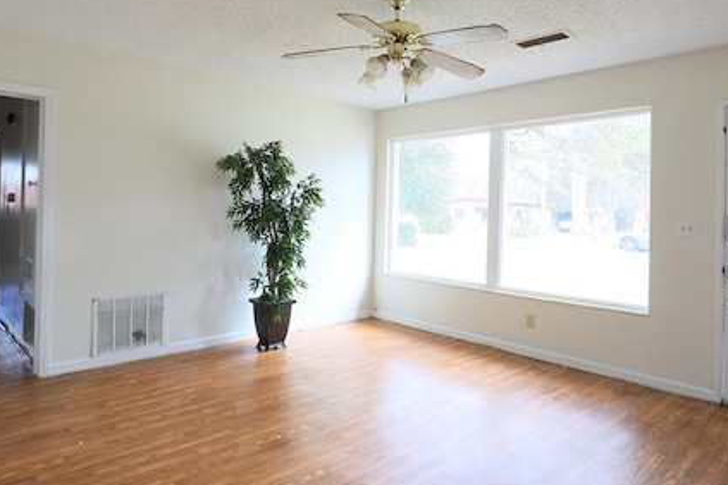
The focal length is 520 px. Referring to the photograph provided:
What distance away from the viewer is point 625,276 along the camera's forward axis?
436 cm

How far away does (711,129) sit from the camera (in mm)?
3750

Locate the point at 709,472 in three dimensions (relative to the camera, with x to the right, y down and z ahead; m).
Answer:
(1.84, 1.21, 2.82)

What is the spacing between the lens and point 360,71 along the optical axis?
4557mm

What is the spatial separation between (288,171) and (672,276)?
336cm

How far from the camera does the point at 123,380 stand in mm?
4123

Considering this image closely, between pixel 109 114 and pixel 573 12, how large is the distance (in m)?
3.67

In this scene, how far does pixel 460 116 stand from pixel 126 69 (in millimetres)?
3243

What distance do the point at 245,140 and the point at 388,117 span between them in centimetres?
188

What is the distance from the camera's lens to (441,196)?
5.85 m

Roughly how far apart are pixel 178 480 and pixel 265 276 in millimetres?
2713

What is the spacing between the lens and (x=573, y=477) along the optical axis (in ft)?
9.06

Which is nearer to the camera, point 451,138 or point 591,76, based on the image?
point 591,76

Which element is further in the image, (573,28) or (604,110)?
(604,110)

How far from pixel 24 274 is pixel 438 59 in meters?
4.31

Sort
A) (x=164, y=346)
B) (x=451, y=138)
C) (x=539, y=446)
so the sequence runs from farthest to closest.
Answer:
(x=451, y=138) → (x=164, y=346) → (x=539, y=446)

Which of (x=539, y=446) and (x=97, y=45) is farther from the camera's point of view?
(x=97, y=45)

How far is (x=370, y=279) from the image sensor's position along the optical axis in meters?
6.49

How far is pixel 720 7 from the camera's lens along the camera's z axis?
116 inches

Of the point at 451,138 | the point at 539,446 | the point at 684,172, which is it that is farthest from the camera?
the point at 451,138

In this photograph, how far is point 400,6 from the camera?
2953 mm

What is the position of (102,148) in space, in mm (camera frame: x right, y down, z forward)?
(-2163, -790, 4319)

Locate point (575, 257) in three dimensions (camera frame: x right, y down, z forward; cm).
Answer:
(192, 12, 468)
